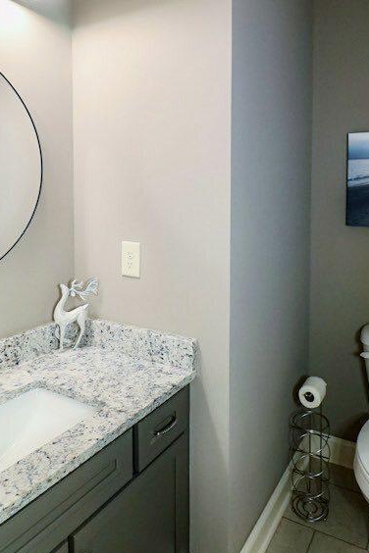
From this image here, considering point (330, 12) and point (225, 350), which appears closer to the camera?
point (225, 350)

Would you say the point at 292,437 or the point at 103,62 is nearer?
the point at 103,62

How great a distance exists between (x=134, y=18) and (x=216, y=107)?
488 mm

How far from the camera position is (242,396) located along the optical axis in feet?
5.19

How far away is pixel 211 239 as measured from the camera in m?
1.42

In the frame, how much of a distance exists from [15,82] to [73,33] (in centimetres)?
36

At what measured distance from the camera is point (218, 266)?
4.66 ft

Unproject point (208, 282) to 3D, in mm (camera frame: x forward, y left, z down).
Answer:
(1452, -82, 16)

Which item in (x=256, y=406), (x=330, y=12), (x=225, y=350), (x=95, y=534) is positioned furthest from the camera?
(x=330, y=12)

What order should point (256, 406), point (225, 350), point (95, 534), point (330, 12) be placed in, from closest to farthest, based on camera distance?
point (95, 534) < point (225, 350) < point (256, 406) < point (330, 12)

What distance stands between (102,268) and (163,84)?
73 centimetres

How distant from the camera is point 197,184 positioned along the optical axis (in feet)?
4.62

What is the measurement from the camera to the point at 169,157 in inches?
57.3

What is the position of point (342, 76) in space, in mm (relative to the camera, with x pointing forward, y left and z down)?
(2060, -803, -1018)

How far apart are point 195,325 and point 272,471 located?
894 millimetres

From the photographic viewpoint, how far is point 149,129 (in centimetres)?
148

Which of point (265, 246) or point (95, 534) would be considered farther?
point (265, 246)

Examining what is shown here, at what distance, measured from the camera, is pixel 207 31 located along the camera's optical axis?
51.6 inches

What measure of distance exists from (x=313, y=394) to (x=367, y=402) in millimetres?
410

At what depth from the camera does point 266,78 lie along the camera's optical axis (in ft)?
5.14

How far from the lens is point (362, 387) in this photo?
225 cm

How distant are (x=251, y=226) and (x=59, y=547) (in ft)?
3.50

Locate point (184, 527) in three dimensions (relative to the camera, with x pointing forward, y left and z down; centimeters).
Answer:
(161, 0, 87)
